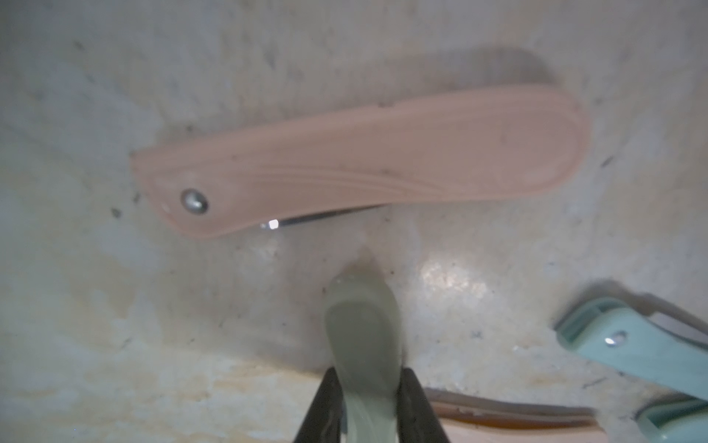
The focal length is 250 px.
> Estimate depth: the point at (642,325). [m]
Approximately 0.080 meters.
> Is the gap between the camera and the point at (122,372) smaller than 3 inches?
No
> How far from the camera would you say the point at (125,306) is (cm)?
Somewhere near 7.9 centimeters.
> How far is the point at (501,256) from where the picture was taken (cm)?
7.6 centimeters from the camera.
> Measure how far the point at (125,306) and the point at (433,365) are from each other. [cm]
About 10.8 centimeters, straight-line.
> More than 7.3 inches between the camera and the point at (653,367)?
No
